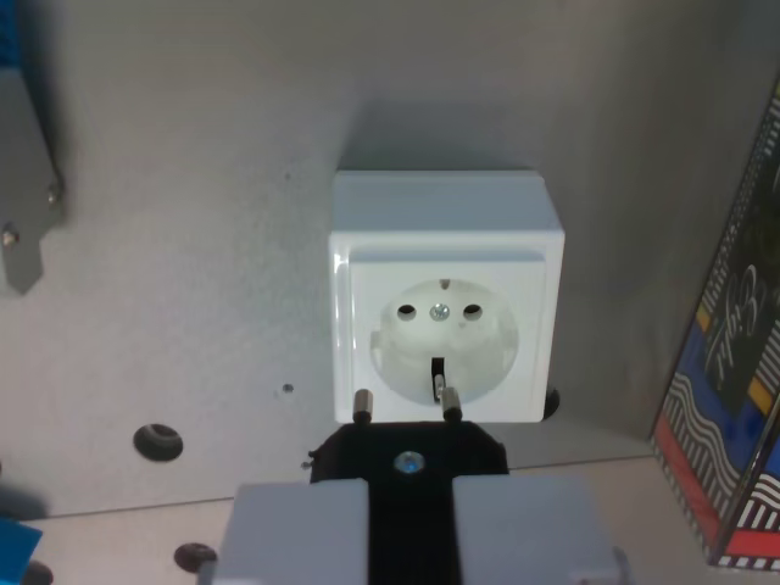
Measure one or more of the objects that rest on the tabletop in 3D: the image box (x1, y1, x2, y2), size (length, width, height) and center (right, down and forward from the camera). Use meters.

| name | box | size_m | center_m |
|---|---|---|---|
| white power socket | [329, 172, 564, 423] | [0.059, 0.059, 0.050] | [0.014, -0.001, 0.218] |

